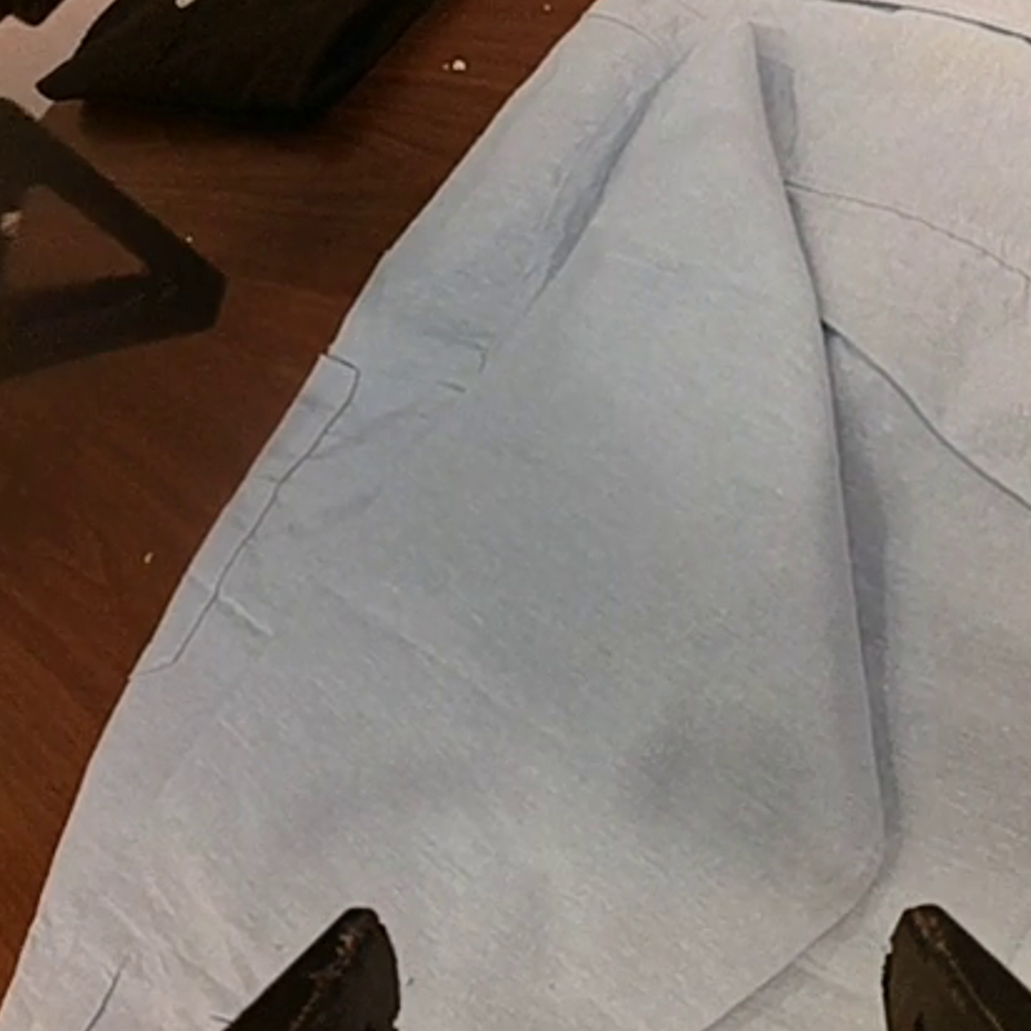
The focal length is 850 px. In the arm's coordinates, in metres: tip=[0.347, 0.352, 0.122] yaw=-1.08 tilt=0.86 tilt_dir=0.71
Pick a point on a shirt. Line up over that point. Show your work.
Shirt: at (834, 499)
Where the gripper would land: (751, 911)
Offset right in the image ≈ 0.027 m
Offset up in the image ≈ 0.098 m
Image right, in the arm's axes = (cos(yaw), sin(yaw)) = (cos(-1.08), sin(-1.08)) = (0.471, -0.882)
Image up, in the arm's axes = (-sin(yaw), cos(yaw)) = (0.882, 0.471)
Move = offset right × image right + offset up × image up = 0.027 × (0.471, -0.882) + 0.098 × (0.882, 0.471) = (0.099, 0.022) m
Target = tip + move = (0.347, 0.352) + (0.099, 0.022) = (0.446, 0.374) m
Length of the move = √(0.099² + 0.022²) = 0.101 m
Already lined up (within 0.02 m)? 0.101 ≥ 0.02, so no
